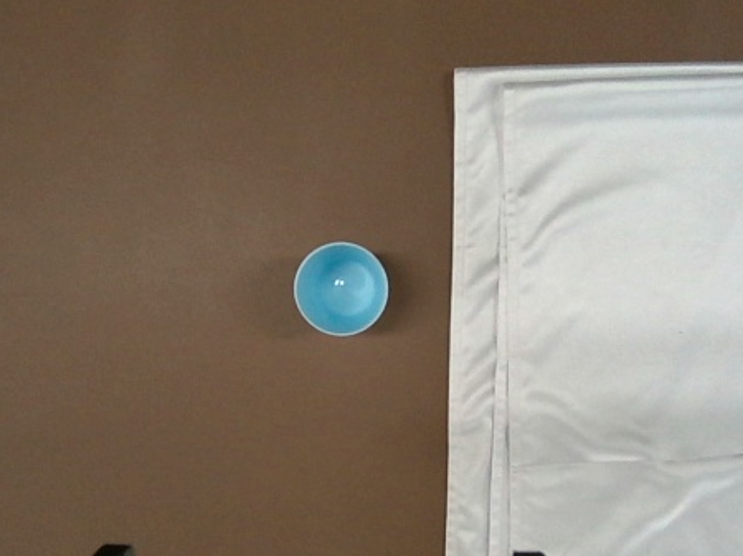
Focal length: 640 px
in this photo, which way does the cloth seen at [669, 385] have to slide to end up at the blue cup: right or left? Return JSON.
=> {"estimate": "left"}
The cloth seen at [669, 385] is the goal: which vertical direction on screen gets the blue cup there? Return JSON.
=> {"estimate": "down"}
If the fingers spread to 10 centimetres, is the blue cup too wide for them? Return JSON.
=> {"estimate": false}
